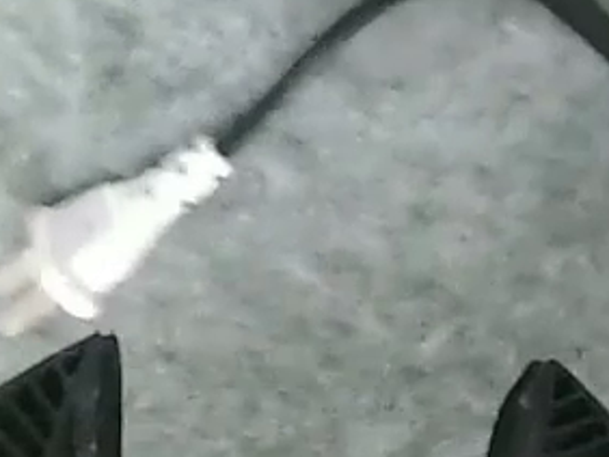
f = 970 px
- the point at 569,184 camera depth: 189 mm
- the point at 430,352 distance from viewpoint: 208 mm
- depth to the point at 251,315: 202 mm
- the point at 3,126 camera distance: 177 mm
